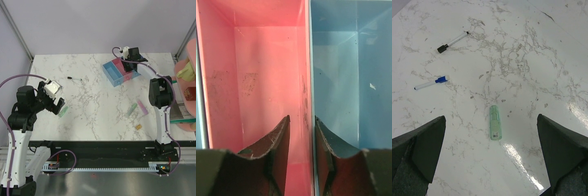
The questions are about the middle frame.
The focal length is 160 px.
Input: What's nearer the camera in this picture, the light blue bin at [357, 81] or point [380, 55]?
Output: point [380, 55]
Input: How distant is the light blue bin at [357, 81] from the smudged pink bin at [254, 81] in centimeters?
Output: roughly 13.1 centimeters
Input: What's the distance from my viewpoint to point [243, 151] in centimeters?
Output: roughly 7.5 centimeters
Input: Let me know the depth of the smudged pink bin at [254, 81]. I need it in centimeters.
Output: roughly 19.3 centimeters
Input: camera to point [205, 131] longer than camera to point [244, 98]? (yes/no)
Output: no
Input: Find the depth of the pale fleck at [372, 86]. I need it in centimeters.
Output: roughly 18.7 centimeters
